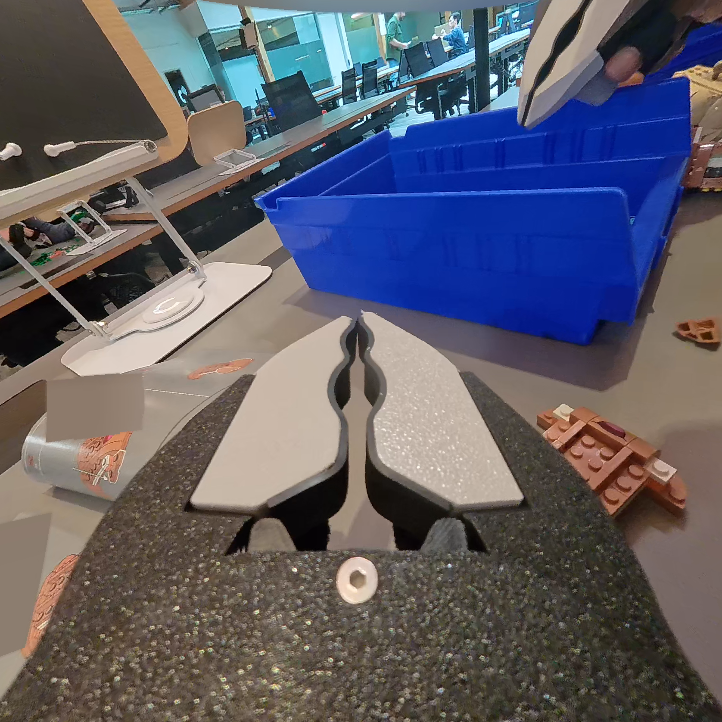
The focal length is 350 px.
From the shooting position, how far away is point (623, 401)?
0.185 m

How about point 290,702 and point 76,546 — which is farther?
point 76,546

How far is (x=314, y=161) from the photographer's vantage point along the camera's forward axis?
2093 mm

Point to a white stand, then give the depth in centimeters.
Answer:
(162,315), 39.7 centimeters

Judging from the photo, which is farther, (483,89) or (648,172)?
(483,89)

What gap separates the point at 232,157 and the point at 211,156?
121mm

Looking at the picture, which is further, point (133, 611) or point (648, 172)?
point (648, 172)

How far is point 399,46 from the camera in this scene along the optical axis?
4.352m

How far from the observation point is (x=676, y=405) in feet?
0.578

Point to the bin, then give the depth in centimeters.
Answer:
[484,253], 21.0 centimeters

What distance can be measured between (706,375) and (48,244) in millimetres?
2367

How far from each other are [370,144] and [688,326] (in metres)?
0.357

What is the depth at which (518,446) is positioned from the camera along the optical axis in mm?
76

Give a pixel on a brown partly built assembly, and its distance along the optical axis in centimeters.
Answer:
(610, 459), 14.8 centimeters

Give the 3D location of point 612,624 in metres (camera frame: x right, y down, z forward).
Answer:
(0.035, 0.037, 0.051)

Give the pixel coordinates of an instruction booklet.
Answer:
(82, 459)

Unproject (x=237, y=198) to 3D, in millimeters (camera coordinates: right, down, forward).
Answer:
(-669, -888, 1827)

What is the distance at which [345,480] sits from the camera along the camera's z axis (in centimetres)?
7.5

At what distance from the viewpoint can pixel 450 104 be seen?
12.680 ft

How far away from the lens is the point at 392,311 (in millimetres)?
303

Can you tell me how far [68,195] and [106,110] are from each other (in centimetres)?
10.8
